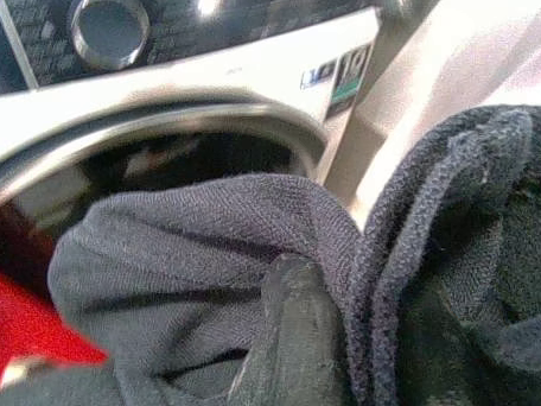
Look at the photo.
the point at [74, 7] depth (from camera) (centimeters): 33
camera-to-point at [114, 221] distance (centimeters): 12
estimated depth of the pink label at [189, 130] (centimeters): not in view
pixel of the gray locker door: not in view
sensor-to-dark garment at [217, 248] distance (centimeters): 11
